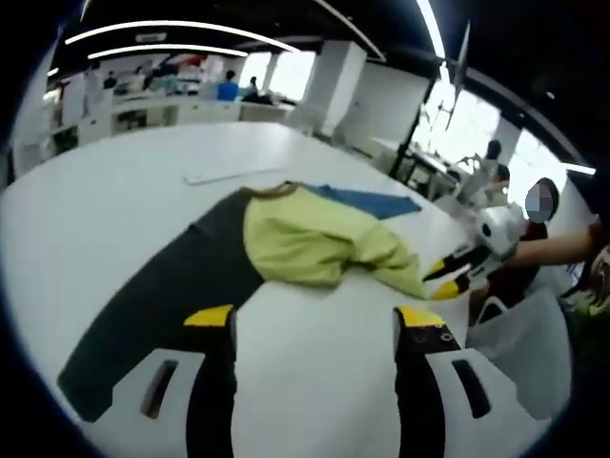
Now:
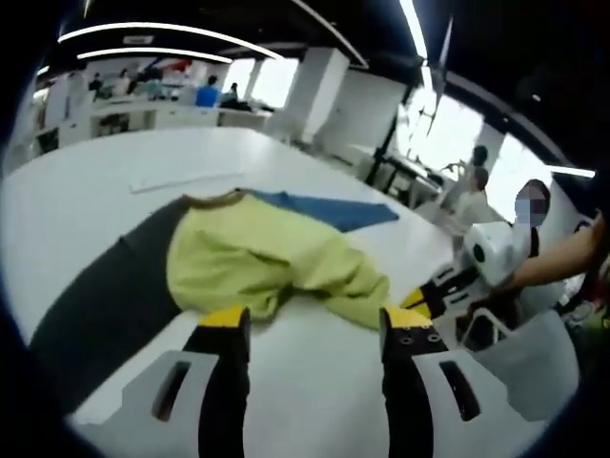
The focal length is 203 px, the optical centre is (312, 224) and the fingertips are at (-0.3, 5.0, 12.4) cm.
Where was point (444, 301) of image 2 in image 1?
[467, 276]
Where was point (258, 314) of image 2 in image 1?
[329, 279]
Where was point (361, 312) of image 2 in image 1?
[399, 281]
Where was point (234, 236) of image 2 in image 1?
[302, 220]
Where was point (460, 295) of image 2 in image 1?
[478, 269]
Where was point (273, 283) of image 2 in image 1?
[338, 257]
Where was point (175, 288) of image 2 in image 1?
[258, 263]
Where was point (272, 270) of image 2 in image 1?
[339, 247]
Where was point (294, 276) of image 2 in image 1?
[353, 251]
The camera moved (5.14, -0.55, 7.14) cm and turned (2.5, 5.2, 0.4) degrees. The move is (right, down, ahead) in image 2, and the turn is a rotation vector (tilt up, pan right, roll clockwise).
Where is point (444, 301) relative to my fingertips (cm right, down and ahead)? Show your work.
Same point in image 1: (467, 276)
Lens distortion: too large to triangulate
Depth by eye ~ 20.1 cm
Right of the camera ~ 16.5 cm
Down from the camera ~ 9.7 cm
Offset = (right, down, depth) - fingertips = (16.5, 9.7, 20.1) - (-0.3, 5.0, 12.4) = (16.8, 4.7, 7.7) cm
Between the fingers? no
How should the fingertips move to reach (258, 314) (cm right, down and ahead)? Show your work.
Same point in image 1: (329, 279)
Lens distortion: too large to triangulate
Depth by eye ~ 17.5 cm
Right of the camera ~ -5.2 cm
Down from the camera ~ 8.6 cm
Offset = (right, down, depth) - fingertips = (-5.2, 8.6, 17.5) - (-0.3, 5.0, 12.4) = (-4.9, 3.6, 5.1) cm
Between the fingers? no
